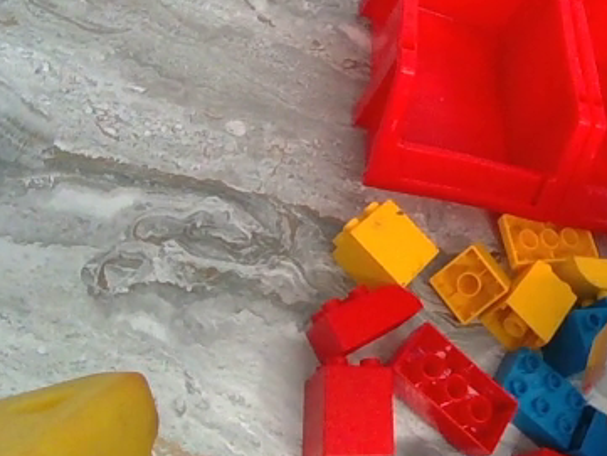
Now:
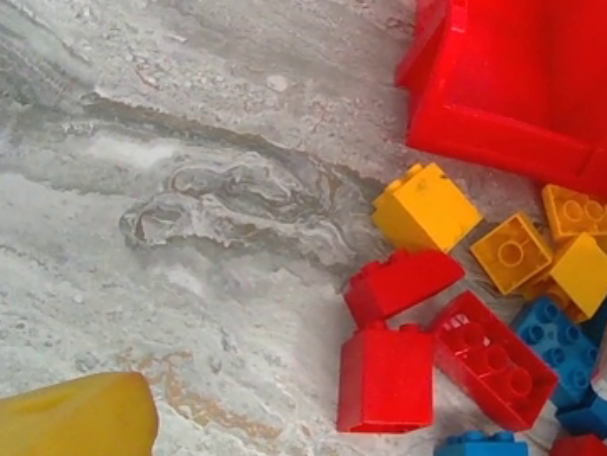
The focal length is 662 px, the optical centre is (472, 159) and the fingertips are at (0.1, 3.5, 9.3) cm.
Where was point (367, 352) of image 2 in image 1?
[329, 387]
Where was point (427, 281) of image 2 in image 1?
[387, 315]
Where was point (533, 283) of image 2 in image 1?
[492, 312]
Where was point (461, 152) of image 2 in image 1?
[417, 188]
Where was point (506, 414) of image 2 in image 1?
[468, 441]
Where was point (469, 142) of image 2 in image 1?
[425, 178]
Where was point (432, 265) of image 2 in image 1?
[392, 298]
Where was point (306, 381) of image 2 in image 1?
[271, 419]
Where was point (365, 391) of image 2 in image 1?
[329, 426]
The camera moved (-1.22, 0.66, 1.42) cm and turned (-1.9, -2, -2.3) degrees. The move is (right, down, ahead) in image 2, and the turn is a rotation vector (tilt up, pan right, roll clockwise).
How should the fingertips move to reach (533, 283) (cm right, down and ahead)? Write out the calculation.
Match in image 1: (492, 312)
Lens distortion: small
Corrected for the turn = (492, 312) rotated by (1.9, 2, 2.3) degrees = (509, 290)
Disparity in x = 509 - 533 = -24 px
Pixels from centre = 509 - 472 = 37 px
Depth = (focal length · move right - pixels from centre · move ahead) / disparity = (662 · (-1.22) - 37 · 1.42) / (-24) = (-807.64 - 52.54) / (-24) = -860.18 / (-24) = 35.8 cm
Right of the camera = (x - centre x) · depth / focal length = (533 - 472) · 35.8 / 662 = 3.3 cm
Down from the camera = (y - centre y) · depth / focal length = (283 - 159) · 35.8 / 662 = 6.7 cm
Offset = (right, down, depth) - fingertips = (3.3, 6.7, 35.8) - (0.1, 3.5, 9.3) = (3.2, 3.2, 26.5) cm
Would closing now pinch that exact spot? no
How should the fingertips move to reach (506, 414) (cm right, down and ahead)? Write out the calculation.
Match in image 1: (468, 441)
Lens distortion: small
Corrected for the turn = (468, 441) rotated by (1.9, 2, 2.3) degrees = (480, 416)
Disparity in x = 480 - 506 = -26 px
Pixels from centre = 480 - 472 = 8 px
Depth = (focal length · move right - pixels from centre · move ahead) / disparity = (662 · (-1.22) - 8 · 1.42) / (-26) = (-807.64 - 11.36) / (-26) = -819 / (-26) = 31.5 cm
Right of the camera = (x - centre x) · depth / focal length = (506 - 472) · 31.5 / 662 = 1.6 cm
Down from the camera = (y - centre y) · depth / focal length = (414 - 159) · 31.5 / 662 = 12.1 cm
Offset = (right, down, depth) - fingertips = (1.6, 12.1, 31.5) - (0.1, 3.5, 9.3) = (1.5, 8.6, 22.2) cm
Would closing now pinch that exact spot? no
